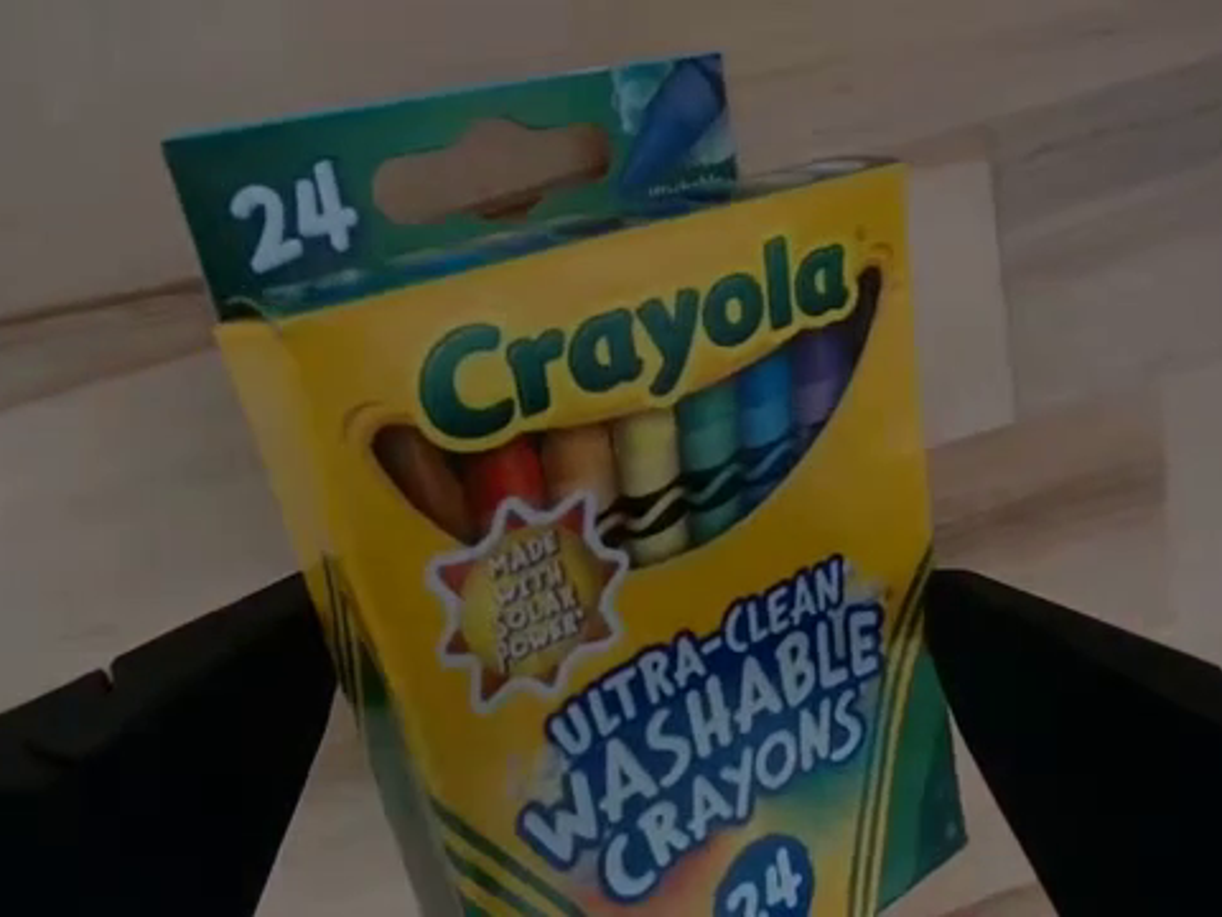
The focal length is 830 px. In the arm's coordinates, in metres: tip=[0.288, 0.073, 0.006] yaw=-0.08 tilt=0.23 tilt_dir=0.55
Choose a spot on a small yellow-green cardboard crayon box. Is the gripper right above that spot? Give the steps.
Small yellow-green cardboard crayon box: at (594, 510)
Going straight down, the gripper lands at: (650, 611)
Error right in the image: about -0.013 m
Error up in the image: about 0.022 m
Image right, in the arm's axes = (cos(yaw), sin(yaw)) = (cos(-0.08), sin(-0.08)) = (0.997, -0.080)
Image up, in the arm's axes = (-sin(yaw), cos(yaw)) = (0.080, 0.997)
Move = error right * image right + error up * image up = -0.013 * (0.997, -0.080) + 0.022 * (0.080, 0.997) = (-0.011, 0.023) m
New position = tip + move = (0.288, 0.073) + (-0.011, 0.023) = (0.277, 0.096) m
Distance to move = sqrt((-0.011)^2 + 0.023^2) = 0.025 m
Lined up (within 0.02 m)? 0.025 >= 0.02, so no
